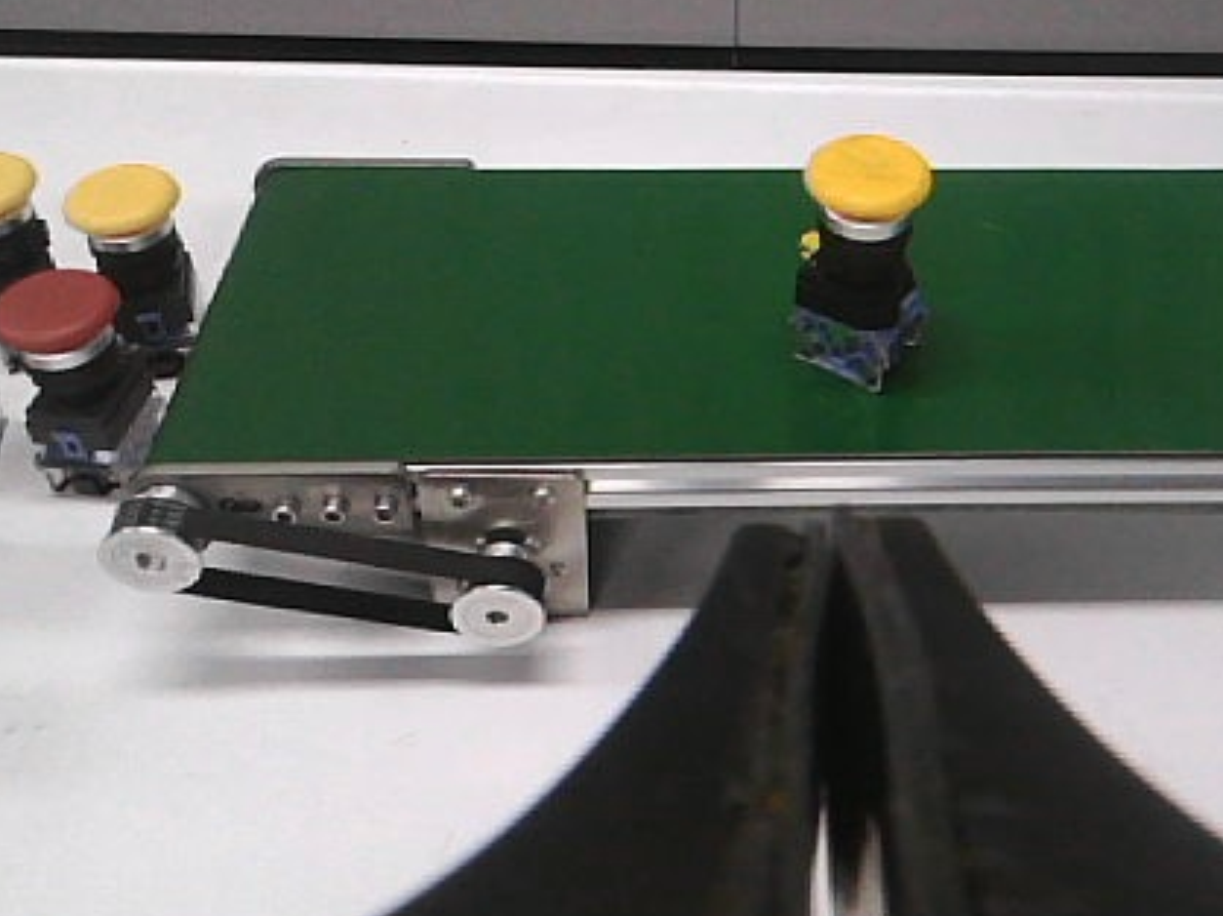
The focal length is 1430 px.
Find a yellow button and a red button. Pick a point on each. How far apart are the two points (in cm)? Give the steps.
Yellow button: pixel (867, 177), depth ≈ 42.4 cm
Red button: pixel (54, 308), depth ≈ 46.2 cm
Gap in the image plane ≈ 26.2 cm
Depth gap = 46.2 - 42.4 = 3.8 cm
Straight-line distance = √(gap in the image plane² + depth gap²) = √(26.2² + 3.8²) = 26.5 cm
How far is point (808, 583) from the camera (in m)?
0.106
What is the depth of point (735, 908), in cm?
6.5
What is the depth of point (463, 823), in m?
0.415
